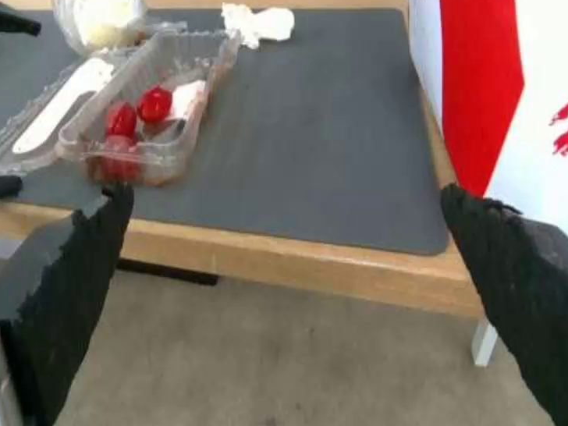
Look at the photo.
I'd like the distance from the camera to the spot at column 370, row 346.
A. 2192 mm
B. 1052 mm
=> B. 1052 mm
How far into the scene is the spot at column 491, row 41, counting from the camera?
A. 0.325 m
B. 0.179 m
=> B. 0.179 m
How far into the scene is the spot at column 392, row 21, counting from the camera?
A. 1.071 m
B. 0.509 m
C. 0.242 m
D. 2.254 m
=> B. 0.509 m
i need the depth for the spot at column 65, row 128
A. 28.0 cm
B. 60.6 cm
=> A. 28.0 cm
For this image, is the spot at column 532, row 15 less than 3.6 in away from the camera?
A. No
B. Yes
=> A. No
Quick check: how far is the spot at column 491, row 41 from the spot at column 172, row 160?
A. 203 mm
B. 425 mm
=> A. 203 mm
